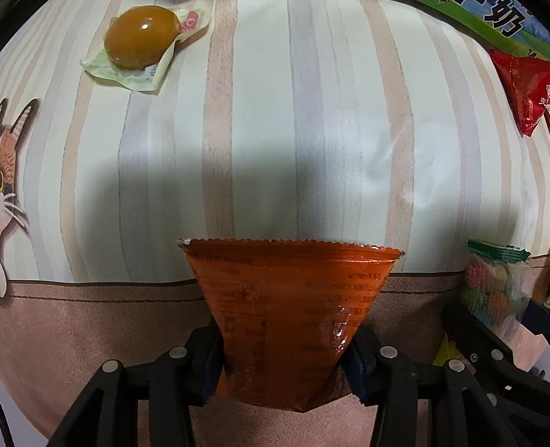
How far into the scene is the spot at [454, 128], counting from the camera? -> roughly 105 mm
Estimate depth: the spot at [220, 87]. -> roughly 102 mm
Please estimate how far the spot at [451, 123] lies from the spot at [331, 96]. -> roughly 77 mm
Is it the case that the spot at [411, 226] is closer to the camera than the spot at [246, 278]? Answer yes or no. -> no
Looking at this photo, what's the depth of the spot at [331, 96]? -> roughly 103 mm
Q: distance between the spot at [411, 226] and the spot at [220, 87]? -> roughly 118 mm
